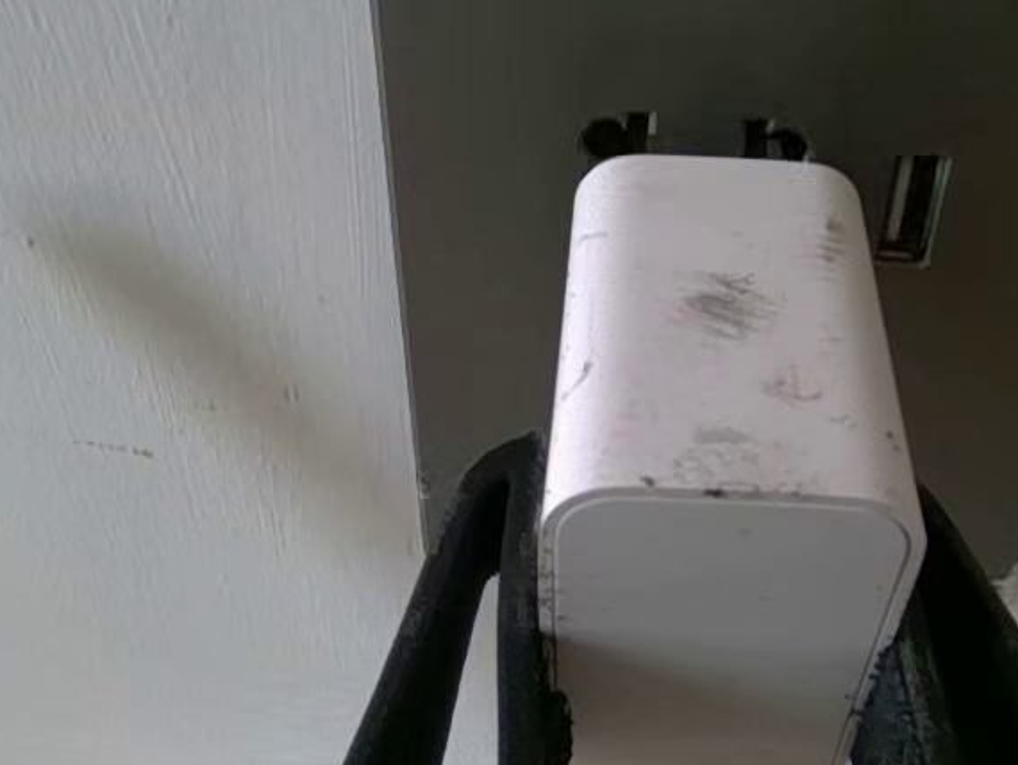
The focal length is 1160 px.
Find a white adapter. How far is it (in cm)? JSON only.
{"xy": [734, 537], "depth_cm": 8.9}
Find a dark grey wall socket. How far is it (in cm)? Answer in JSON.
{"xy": [965, 63], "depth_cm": 11.2}
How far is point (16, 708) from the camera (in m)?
0.21
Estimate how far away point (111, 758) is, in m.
0.21
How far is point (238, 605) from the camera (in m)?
0.18
